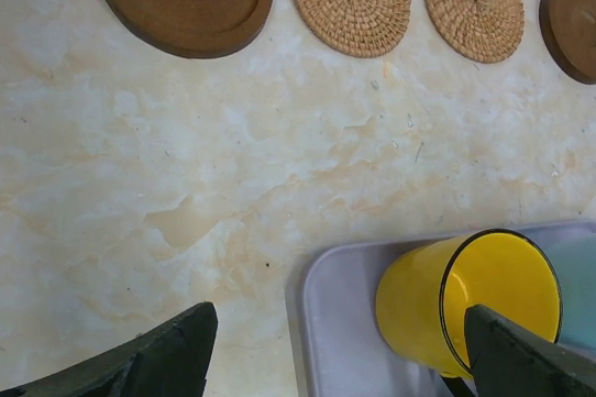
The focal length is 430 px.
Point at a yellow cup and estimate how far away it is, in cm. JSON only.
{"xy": [494, 269], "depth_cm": 28.6}
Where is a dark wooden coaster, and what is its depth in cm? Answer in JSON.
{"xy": [186, 25], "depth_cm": 26.5}
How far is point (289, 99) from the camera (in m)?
0.296
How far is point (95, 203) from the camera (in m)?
0.244
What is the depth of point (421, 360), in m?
0.269
